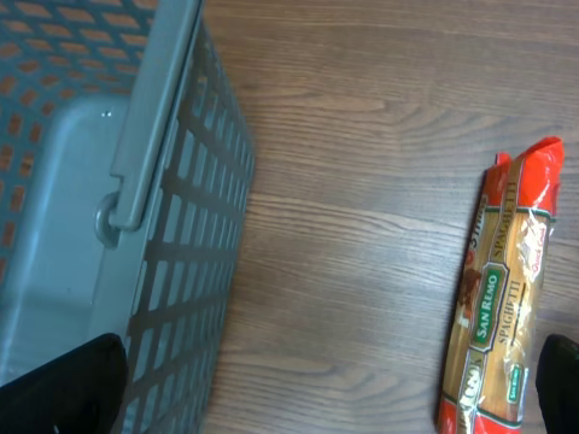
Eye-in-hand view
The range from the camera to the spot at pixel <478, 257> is 356 mm.
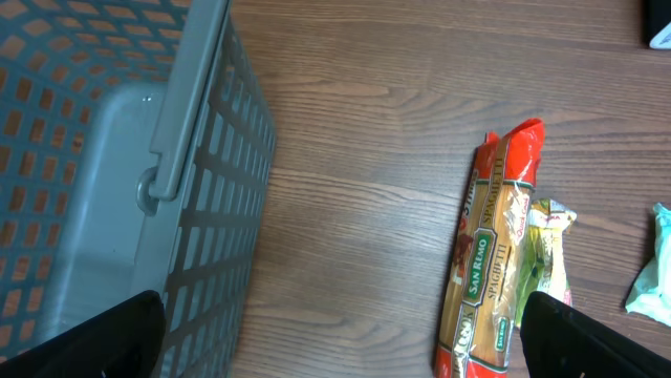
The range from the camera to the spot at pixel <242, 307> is 391 mm.
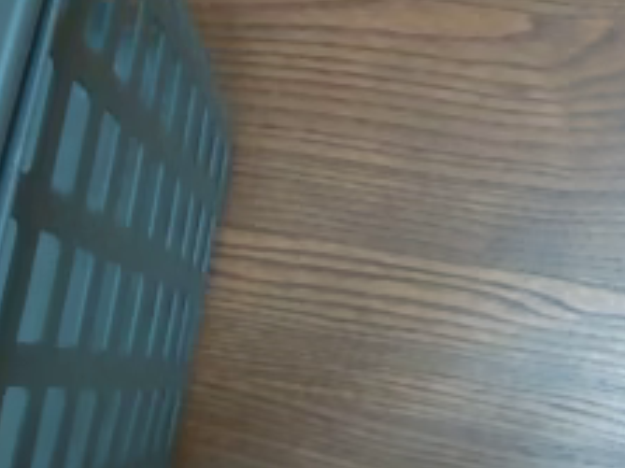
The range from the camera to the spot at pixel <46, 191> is 210 mm.
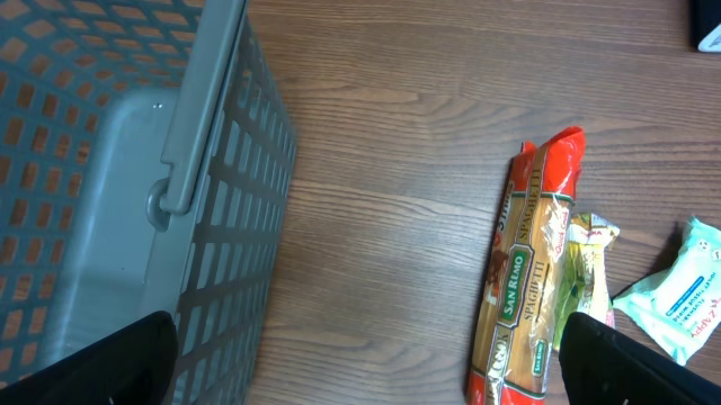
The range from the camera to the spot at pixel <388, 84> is 432 mm.
